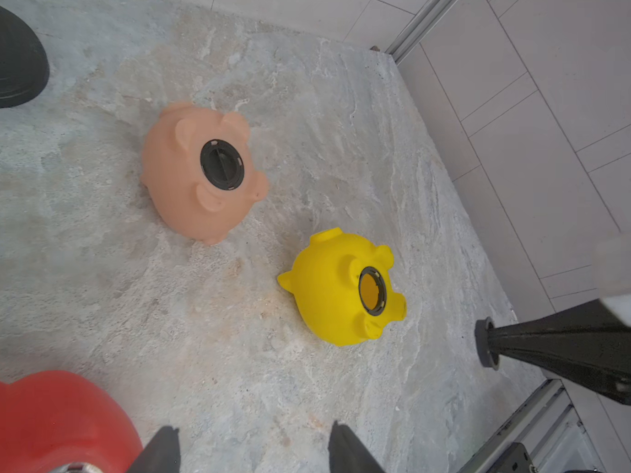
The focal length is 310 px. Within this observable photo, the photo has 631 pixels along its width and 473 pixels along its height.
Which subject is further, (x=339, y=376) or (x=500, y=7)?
(x=500, y=7)

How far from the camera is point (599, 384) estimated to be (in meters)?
0.222

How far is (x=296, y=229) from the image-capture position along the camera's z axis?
408 millimetres

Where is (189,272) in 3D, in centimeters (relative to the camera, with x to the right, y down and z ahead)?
(-13.2, 3.5, 29.8)

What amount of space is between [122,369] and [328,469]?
0.231m

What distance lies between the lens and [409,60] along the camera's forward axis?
810 mm

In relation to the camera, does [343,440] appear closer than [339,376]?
Yes

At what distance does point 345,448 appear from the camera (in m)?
0.079

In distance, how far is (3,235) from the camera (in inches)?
8.32

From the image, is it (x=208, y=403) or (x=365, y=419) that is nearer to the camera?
(x=208, y=403)

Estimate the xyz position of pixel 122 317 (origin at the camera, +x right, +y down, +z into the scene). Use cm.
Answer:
(-17.4, 6.8, 24.5)

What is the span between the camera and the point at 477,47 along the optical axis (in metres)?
0.721

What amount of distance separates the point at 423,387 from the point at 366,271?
0.217m

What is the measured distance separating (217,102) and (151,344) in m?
0.302

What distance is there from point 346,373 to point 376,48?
2.178 feet

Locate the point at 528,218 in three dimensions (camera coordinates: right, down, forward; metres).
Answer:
(0.395, -0.027, 0.682)

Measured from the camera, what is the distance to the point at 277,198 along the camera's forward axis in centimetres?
40.9

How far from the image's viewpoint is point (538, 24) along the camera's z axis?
654mm

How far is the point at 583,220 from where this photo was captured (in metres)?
0.632

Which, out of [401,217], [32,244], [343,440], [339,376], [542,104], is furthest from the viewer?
[542,104]

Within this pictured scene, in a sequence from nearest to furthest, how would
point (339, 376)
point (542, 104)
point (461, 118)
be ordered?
point (339, 376), point (542, 104), point (461, 118)

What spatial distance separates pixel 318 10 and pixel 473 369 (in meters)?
0.631

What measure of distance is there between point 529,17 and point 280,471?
0.795m
